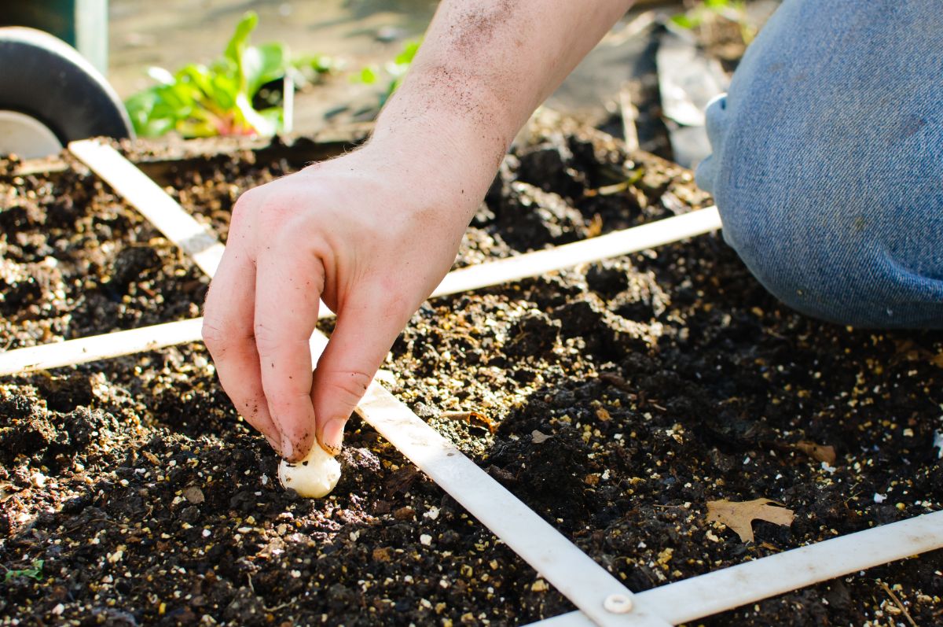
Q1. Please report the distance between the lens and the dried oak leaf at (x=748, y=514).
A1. Around 0.563 m.

